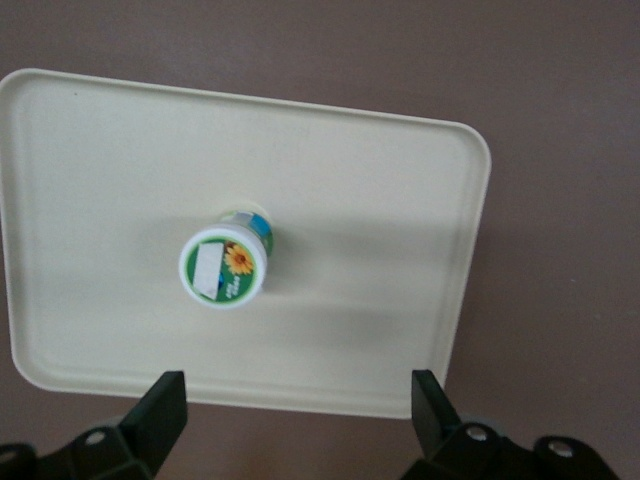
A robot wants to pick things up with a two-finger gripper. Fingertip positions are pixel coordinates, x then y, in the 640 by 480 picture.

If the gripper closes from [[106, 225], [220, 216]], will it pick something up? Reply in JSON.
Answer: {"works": false, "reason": "finger_hits_object"}

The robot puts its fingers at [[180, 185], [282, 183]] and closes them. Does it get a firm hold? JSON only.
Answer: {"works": false, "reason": "misses"}

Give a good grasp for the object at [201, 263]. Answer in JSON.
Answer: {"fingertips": [[184, 224], [275, 285]]}

